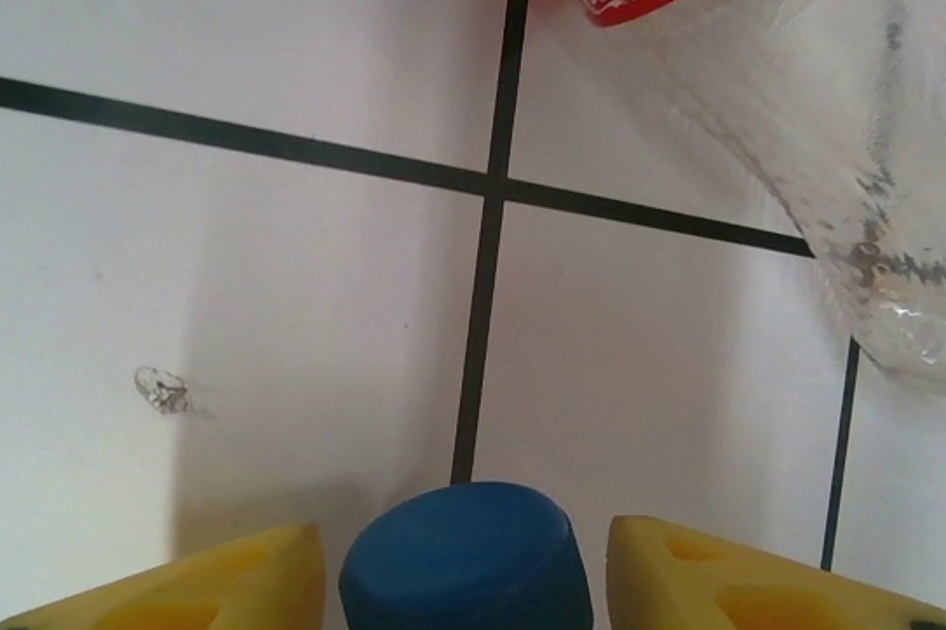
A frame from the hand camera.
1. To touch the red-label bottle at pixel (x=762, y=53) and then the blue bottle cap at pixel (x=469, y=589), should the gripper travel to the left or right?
left
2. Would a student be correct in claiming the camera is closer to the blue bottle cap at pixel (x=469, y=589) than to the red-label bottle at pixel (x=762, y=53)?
yes
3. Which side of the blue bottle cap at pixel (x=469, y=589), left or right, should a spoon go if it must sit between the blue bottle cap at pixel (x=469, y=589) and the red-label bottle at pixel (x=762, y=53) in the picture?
right
